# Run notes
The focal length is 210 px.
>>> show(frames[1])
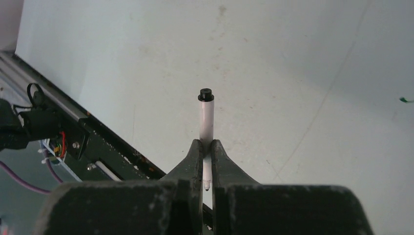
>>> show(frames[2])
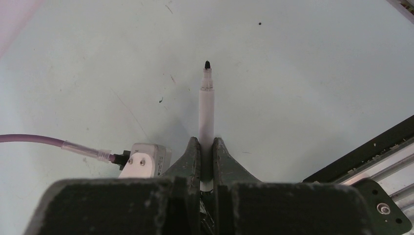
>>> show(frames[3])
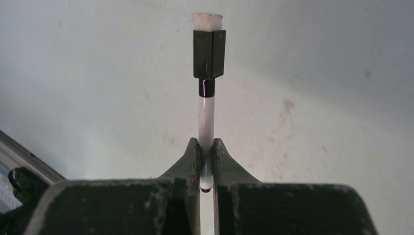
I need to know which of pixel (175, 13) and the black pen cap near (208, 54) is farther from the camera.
pixel (175, 13)
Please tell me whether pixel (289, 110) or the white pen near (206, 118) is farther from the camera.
pixel (289, 110)
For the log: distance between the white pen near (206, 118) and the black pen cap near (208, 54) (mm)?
36
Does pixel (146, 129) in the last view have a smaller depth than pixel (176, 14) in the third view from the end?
Yep.
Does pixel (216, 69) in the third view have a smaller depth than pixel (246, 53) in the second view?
Yep.
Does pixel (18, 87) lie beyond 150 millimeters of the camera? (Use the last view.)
Yep.
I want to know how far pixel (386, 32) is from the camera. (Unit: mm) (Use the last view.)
173
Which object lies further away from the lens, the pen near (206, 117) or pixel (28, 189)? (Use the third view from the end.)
pixel (28, 189)
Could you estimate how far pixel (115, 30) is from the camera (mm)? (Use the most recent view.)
266
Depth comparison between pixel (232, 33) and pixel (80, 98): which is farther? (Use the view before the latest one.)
pixel (80, 98)
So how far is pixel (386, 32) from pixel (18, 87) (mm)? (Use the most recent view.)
509
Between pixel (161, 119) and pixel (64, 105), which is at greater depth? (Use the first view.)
pixel (64, 105)
